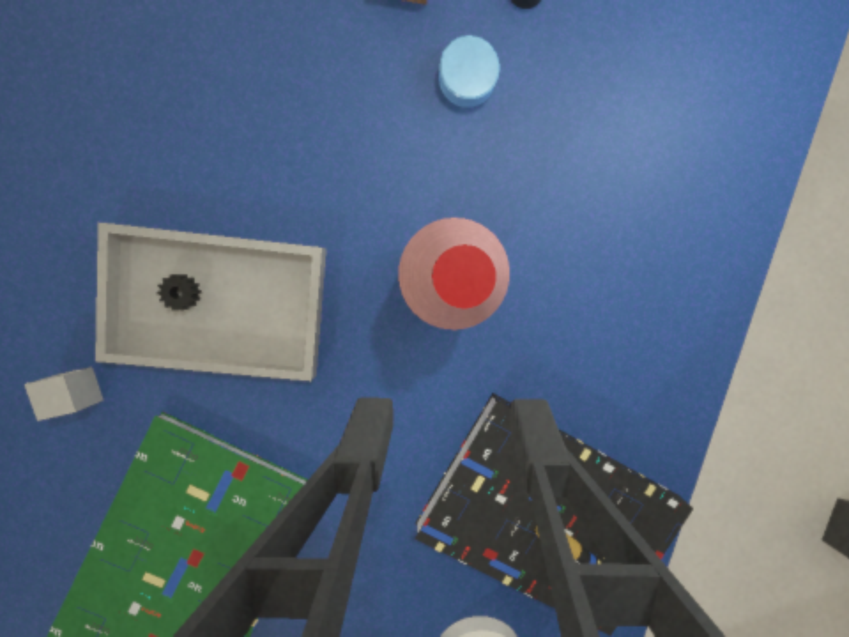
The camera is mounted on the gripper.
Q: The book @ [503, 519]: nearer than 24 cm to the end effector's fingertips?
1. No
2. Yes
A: 1. No
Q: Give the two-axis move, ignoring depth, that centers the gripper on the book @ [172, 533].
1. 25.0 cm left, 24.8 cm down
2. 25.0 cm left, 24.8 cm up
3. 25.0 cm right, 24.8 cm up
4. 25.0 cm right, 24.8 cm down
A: 1. 25.0 cm left, 24.8 cm down
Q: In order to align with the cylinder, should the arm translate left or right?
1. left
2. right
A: 2. right
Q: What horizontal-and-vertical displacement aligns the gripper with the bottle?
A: 0.1 cm right, 1.7 cm up
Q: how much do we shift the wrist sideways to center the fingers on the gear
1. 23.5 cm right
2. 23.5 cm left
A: 2. 23.5 cm left
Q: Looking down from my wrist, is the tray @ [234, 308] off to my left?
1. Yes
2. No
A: 1. Yes
